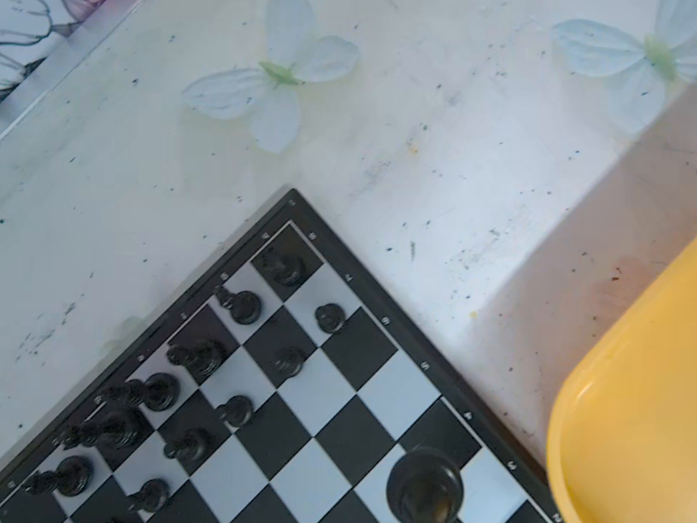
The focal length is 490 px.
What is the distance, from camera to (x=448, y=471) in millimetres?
110

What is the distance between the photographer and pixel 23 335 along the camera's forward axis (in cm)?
35.0

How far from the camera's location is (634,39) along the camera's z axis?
0.953 ft

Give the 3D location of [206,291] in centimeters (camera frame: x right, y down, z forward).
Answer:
(-7.9, 1.7, 30.6)

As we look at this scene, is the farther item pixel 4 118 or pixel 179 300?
pixel 4 118

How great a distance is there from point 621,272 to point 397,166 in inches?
5.76

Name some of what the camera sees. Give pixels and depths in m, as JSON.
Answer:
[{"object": "small black plastic chessman", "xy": [423, 489], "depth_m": 0.109}]

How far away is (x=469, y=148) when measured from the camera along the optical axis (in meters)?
0.302

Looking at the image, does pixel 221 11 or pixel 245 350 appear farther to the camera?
pixel 221 11

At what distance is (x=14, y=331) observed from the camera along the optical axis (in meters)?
0.352

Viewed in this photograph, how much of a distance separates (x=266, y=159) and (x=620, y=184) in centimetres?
22.1

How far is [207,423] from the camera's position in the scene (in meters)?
0.288

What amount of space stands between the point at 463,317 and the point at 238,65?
0.718ft

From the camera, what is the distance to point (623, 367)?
24.8 cm

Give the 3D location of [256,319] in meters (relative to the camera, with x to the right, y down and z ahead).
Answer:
(-0.049, 0.031, 0.292)

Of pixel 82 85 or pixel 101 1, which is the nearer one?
pixel 82 85

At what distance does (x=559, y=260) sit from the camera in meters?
0.273

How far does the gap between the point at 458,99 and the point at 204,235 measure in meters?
0.179
